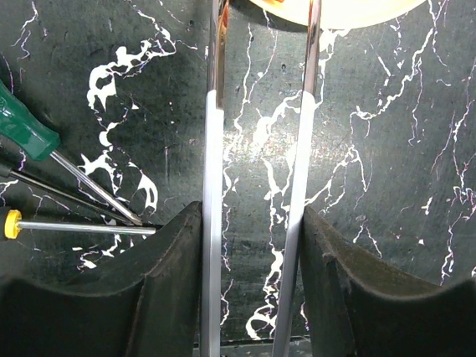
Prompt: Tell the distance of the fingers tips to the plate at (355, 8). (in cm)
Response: Distance from the claw tips to the plate is estimated at 14.5cm.

